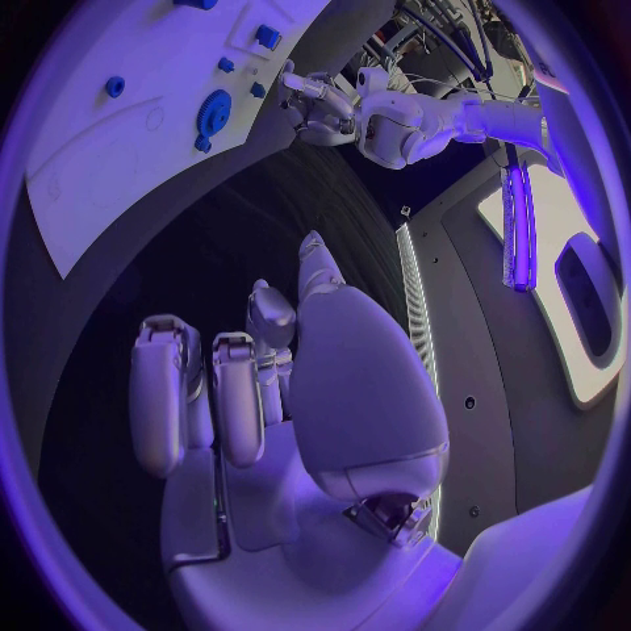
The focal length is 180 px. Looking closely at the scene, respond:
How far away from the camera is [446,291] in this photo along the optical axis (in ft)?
4.66

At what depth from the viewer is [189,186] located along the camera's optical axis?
0.829ft

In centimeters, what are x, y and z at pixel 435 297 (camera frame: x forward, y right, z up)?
(149.8, 124.3, 14.2)

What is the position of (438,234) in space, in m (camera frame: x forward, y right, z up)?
(1.822, 1.628, 0.827)

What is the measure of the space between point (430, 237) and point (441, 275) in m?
0.65

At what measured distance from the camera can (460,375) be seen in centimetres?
100.2

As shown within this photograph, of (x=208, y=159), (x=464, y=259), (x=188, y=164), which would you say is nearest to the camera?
(x=188, y=164)

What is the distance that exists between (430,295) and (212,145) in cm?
193.5

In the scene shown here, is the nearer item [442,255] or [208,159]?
[208,159]

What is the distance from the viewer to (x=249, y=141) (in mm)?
339

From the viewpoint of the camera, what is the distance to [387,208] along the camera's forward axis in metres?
2.39

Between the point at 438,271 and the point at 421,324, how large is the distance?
56.2cm

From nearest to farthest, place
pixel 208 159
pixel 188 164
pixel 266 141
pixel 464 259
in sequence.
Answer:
pixel 188 164
pixel 208 159
pixel 266 141
pixel 464 259

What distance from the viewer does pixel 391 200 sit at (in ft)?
7.63

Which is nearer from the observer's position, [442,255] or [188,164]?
[188,164]

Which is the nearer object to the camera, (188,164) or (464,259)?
(188,164)

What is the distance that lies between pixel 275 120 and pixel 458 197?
270.3cm

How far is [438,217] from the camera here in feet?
6.36

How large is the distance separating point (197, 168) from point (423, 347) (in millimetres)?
1702

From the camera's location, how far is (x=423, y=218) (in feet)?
7.17

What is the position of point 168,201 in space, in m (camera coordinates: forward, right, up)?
(0.220, -0.242, 0.156)

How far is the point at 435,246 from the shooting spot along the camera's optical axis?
178.0 centimetres

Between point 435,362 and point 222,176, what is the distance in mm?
1620
